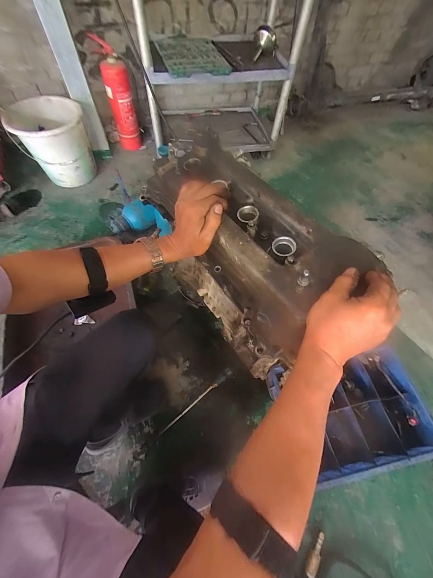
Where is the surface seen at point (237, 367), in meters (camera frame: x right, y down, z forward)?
(0.075, 0.283, 0.837)

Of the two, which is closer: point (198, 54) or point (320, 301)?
point (320, 301)

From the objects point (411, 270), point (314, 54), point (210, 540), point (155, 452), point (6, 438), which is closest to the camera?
point (210, 540)

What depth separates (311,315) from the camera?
0.281 m

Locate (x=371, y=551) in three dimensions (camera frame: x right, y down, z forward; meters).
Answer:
(0.391, 0.663, 0.588)

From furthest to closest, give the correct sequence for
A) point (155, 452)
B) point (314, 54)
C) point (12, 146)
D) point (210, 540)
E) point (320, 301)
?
point (314, 54) → point (12, 146) → point (155, 452) → point (320, 301) → point (210, 540)

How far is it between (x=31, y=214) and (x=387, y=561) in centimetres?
177.3

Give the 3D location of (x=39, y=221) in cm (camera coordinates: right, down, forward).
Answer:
(-86.9, -33.0, 114.1)

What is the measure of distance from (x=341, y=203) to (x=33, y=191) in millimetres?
1615

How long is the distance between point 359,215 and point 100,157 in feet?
4.702

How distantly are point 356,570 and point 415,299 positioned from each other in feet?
2.995

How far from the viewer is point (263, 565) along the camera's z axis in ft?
0.527

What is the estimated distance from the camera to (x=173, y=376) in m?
0.809

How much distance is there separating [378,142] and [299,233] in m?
1.724

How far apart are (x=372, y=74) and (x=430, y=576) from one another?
2.506m

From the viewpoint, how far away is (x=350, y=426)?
2.298ft

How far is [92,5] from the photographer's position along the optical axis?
965 mm

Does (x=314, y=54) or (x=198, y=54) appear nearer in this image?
(x=198, y=54)

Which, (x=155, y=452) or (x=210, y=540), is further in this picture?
(x=155, y=452)

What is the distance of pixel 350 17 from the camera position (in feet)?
4.298

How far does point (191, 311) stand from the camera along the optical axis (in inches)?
36.46

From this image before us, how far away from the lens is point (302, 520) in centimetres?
18.7

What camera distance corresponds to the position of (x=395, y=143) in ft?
5.015
